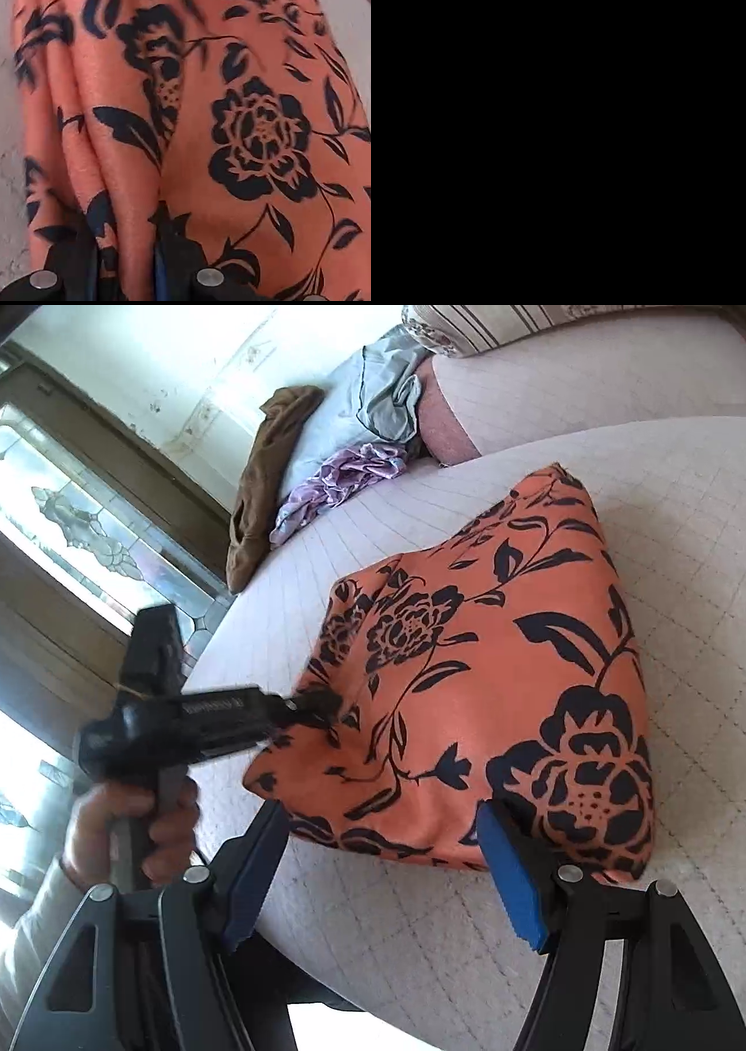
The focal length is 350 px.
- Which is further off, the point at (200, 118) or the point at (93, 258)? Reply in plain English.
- That's the point at (200, 118).
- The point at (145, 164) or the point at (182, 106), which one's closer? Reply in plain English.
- I'd say the point at (145, 164).
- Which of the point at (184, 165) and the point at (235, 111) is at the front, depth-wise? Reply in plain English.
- The point at (184, 165) is closer to the camera.
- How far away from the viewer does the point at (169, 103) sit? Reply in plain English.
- Approximately 16 cm.
